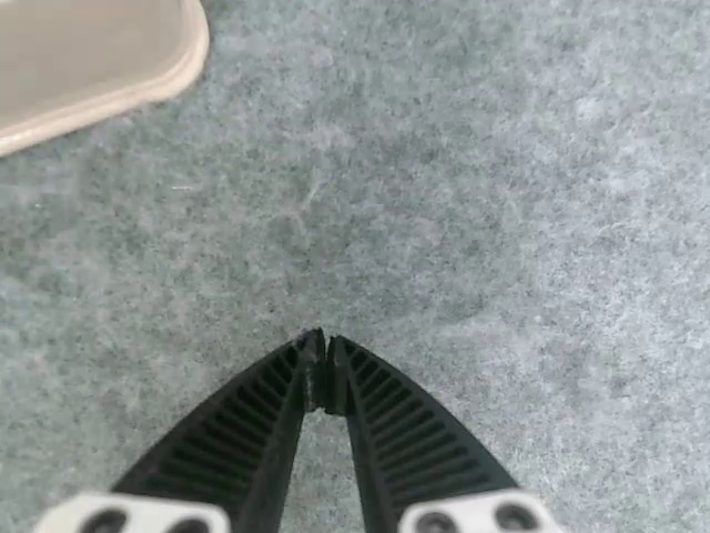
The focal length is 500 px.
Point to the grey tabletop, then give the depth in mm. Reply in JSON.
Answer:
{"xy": [499, 221], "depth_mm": 145}

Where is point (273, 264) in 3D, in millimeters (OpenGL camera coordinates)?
(-21, -1, -137)

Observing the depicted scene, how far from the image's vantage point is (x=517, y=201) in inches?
5.73

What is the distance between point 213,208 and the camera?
0.134 metres

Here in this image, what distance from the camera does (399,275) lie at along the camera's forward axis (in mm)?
141

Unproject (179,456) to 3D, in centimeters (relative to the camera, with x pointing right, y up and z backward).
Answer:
(-2.8, -3.2, -8.3)

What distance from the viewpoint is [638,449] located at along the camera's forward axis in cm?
15.1

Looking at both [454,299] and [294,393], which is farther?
[454,299]

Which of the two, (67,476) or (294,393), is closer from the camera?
(294,393)

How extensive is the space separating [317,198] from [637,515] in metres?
0.134

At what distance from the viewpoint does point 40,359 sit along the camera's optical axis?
129mm

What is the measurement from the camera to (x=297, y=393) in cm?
10.9

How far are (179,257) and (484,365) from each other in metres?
0.090

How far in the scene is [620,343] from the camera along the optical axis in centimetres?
15.1

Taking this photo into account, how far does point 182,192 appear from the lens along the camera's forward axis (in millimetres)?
133

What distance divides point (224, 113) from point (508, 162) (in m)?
0.080

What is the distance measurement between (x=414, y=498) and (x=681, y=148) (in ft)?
0.449
